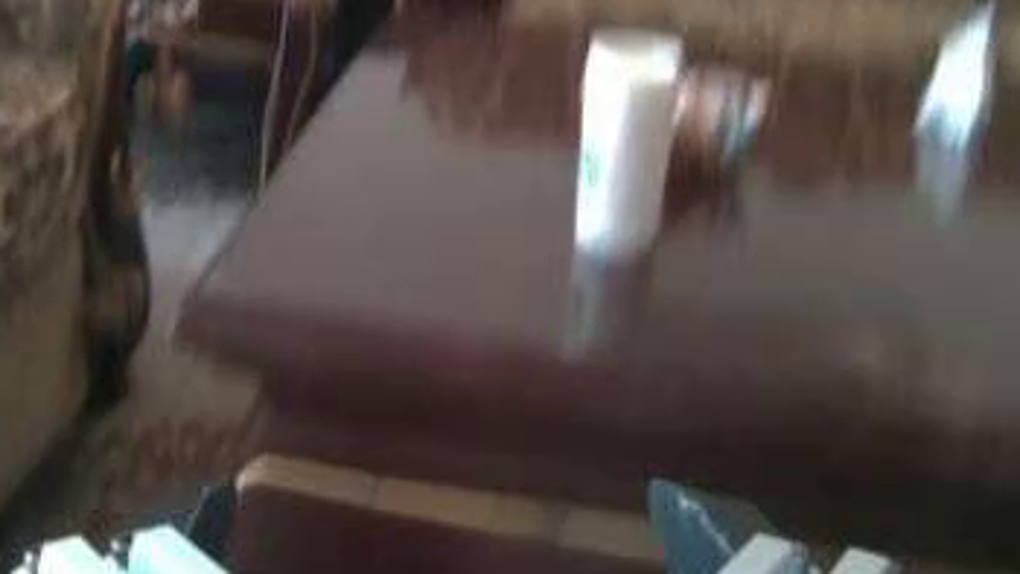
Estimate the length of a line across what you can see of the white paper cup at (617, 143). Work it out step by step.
Physical size ~ 6.0 cm
Endpoints: (580, 141), (670, 147)
Size in pixels = sqrt((670 - 580)**2 + (147 - 141)**2) = 90 px
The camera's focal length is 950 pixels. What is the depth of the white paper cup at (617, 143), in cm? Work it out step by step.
Distance from the camera = focal length * physical size / size in pixels = 950 * 6.0 / 90 = 63.3 cm
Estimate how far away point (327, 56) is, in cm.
184.0
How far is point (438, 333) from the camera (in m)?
0.554
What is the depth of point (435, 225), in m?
0.667
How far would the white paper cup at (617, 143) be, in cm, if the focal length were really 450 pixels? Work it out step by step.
Distance from the camera = focal length * physical size / size in pixels = 450 * 6.0 / 90 = 30.0 cm
